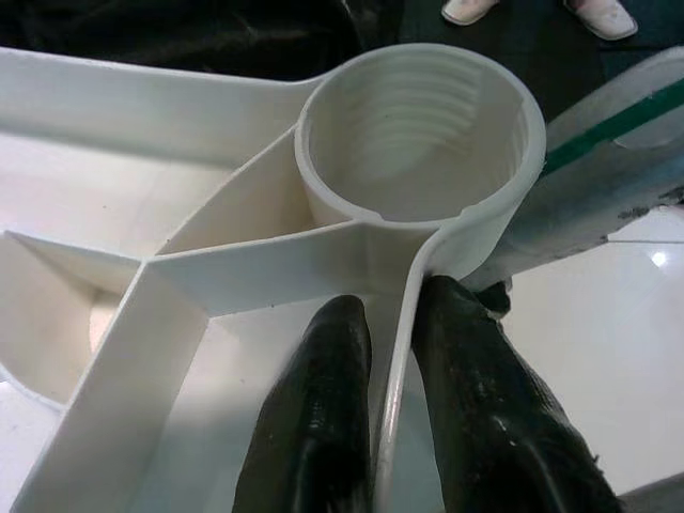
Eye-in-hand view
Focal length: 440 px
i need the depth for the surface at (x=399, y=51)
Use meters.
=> Roughly 0.105 meters from the viewpoint.
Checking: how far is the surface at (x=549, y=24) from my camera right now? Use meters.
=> Roughly 1.124 meters.
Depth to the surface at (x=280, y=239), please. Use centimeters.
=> The depth is 9.5 centimeters.
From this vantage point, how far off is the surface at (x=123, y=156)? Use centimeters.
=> Depth: 16.2 centimeters.
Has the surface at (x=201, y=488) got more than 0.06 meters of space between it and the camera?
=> Yes
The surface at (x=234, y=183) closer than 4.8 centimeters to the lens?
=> No
